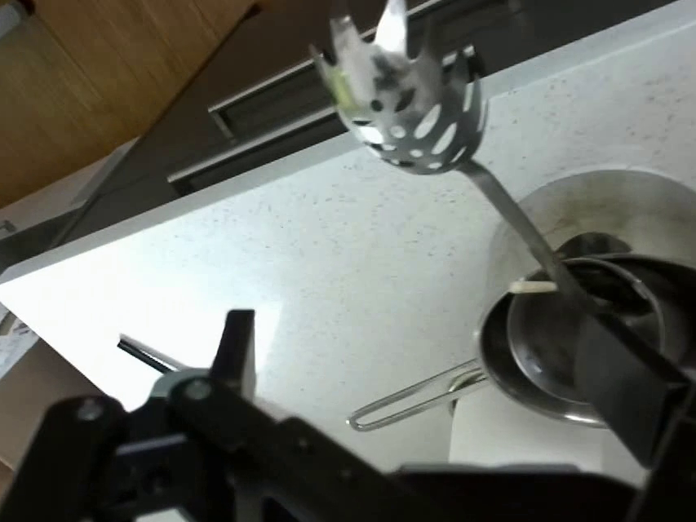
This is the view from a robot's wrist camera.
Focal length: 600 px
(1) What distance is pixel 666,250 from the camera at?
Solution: From the lens, pixel 666,250 is about 341 millimeters away.
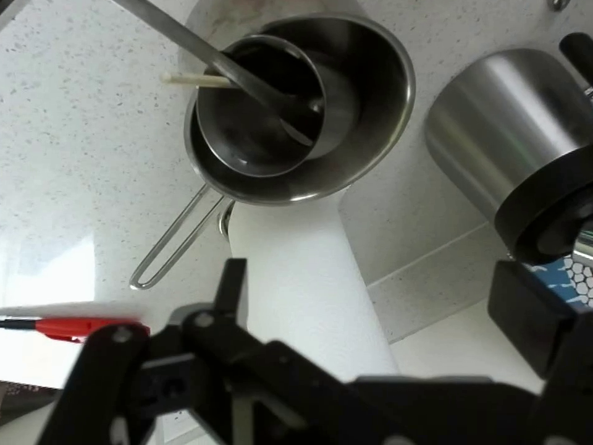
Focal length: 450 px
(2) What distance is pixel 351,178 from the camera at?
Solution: From the lens, pixel 351,178 is about 380 millimeters away.
